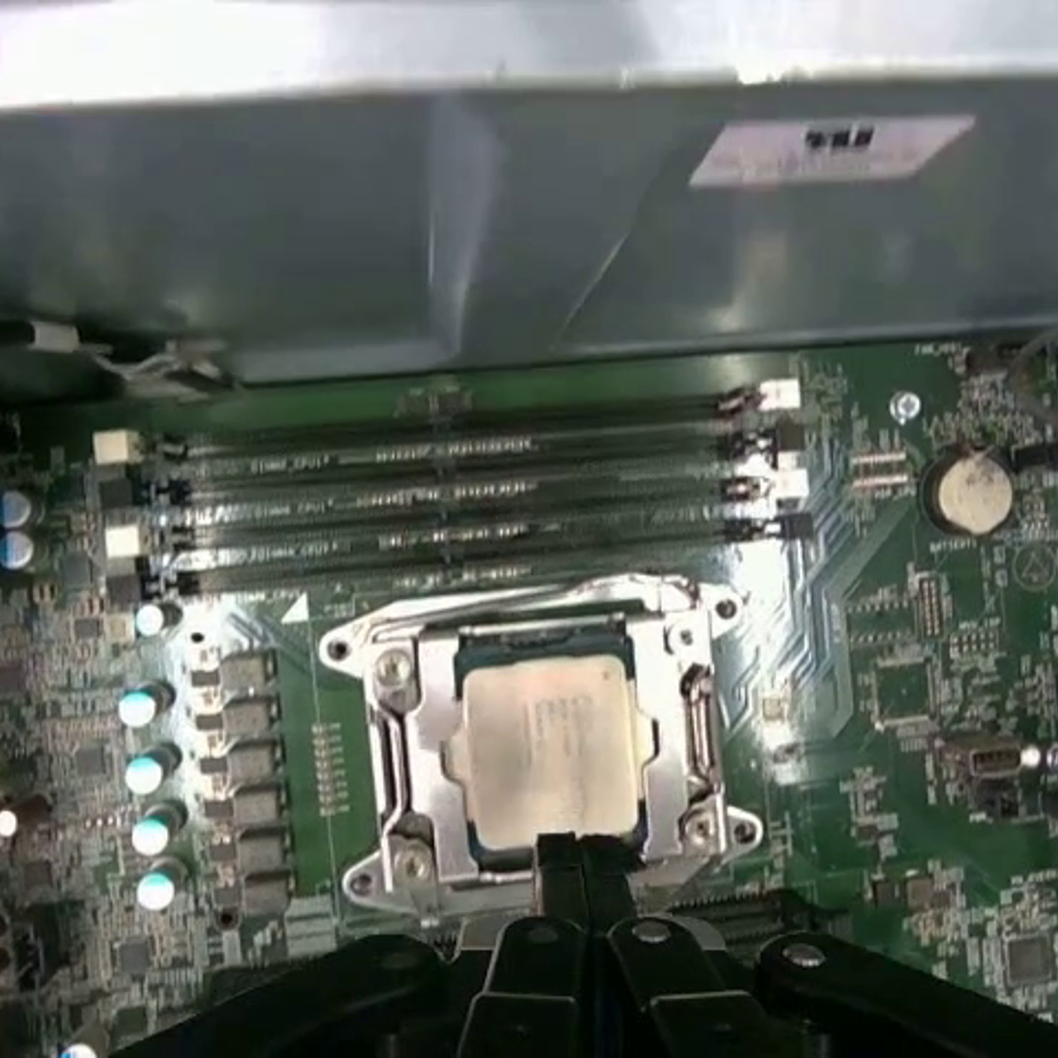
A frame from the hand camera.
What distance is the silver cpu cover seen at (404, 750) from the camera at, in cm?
20.3 cm from the camera.
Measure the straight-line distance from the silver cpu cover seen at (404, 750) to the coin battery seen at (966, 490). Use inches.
About 6.0 in, straight-line.
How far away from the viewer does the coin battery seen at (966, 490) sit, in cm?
21.8 cm or so.
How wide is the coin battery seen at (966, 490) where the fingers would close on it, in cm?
About 2.4 cm, judging by the image.
